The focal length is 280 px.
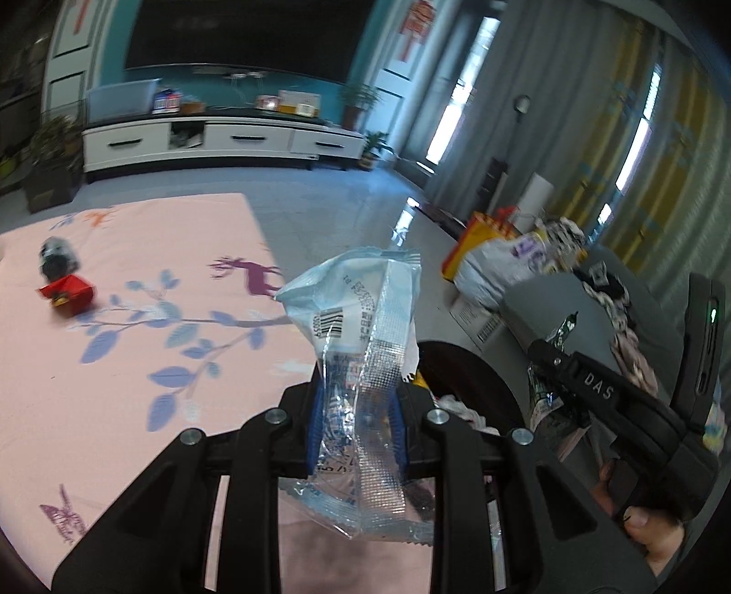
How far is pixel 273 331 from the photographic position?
0.307 m

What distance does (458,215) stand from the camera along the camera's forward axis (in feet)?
6.816

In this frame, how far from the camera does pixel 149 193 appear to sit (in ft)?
3.828

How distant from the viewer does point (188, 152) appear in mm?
1384

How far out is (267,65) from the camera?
1.394 metres

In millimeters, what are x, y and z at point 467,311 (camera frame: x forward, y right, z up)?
(1073, 450, -67)

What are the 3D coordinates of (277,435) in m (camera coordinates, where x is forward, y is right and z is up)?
(0.071, -0.022, -0.040)

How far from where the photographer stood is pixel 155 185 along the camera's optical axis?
4.061ft

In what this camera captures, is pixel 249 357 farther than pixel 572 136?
No

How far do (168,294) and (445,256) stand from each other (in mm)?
1492

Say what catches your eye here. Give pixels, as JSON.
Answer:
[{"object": "red box", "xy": [69, 293]}]

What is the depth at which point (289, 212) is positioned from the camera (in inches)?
54.42

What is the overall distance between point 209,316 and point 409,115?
2.810 metres

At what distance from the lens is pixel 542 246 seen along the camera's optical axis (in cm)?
97.3

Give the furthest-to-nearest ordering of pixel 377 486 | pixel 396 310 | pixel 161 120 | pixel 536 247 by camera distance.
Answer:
pixel 161 120 → pixel 536 247 → pixel 396 310 → pixel 377 486

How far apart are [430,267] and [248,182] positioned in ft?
3.868

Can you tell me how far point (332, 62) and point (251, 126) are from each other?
844 millimetres
